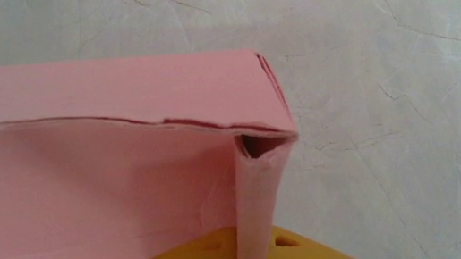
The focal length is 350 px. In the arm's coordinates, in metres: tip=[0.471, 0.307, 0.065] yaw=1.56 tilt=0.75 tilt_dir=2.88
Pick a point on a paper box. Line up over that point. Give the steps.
Paper box: pixel (99, 163)
Spot straight below the gripper: (220, 233)
Gap right in the picture ~ -0.046 m
Gap up in the picture ~ 0.027 m
Picture right, in the arm's axes = (cos(yaw), sin(yaw)) = (cos(1.56), sin(1.56)) = (0.011, 1.000)
Picture up, in the arm's axes = (-sin(yaw), cos(yaw)) = (-1.000, 0.011)
Move = gap right * picture right + gap up * picture up = -0.046 * (0.011, 1.000) + 0.027 * (-1.000, 0.011) = (-0.028, -0.046) m
Goal = tip + move = (0.471, 0.307) + (-0.028, -0.046) = (0.443, 0.261) m
Distance to move = sqrt((-0.028)**2 + (-0.046)**2) = 0.054 m
Already lined up (within 0.02 m)? 0.054 >= 0.02, so no
